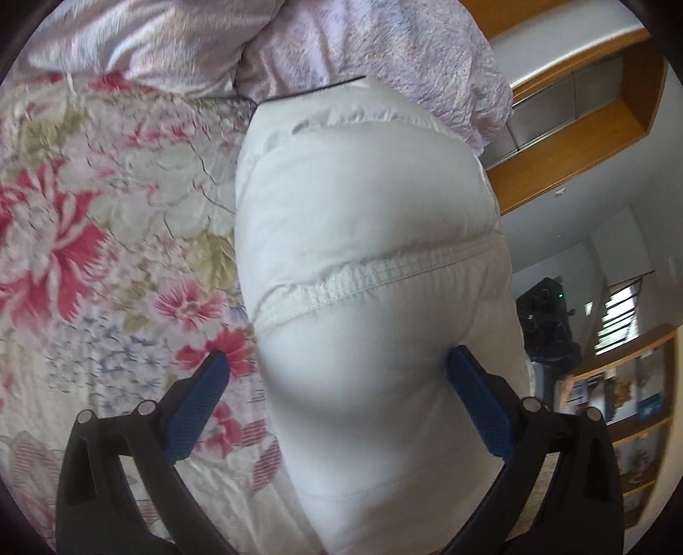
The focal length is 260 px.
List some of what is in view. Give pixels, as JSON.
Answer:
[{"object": "crumpled lilac quilt", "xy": [341, 46]}, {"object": "bookcase", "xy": [631, 405]}, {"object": "floral bedspread", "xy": [106, 222]}]

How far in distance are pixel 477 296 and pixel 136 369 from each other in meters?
0.18

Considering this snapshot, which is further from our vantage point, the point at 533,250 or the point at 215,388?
the point at 533,250

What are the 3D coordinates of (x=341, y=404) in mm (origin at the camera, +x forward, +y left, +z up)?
(89, -1, -46)

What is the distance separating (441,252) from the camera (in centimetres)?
10.7

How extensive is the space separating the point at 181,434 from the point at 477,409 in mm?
99

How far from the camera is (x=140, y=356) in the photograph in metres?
0.10

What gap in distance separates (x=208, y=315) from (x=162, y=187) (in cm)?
9.3

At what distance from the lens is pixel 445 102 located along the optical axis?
299 millimetres

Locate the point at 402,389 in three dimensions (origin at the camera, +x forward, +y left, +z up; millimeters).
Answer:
(92, -24, -42)

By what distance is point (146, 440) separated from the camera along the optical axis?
4.5 centimetres

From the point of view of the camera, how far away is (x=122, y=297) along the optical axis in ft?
0.34

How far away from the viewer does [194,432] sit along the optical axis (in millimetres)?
66

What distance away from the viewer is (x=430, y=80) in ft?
0.86

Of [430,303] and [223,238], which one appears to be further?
[223,238]

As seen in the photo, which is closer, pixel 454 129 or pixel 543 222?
pixel 454 129

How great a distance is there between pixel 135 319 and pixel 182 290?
0.114 feet

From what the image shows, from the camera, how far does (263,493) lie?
0.11 metres
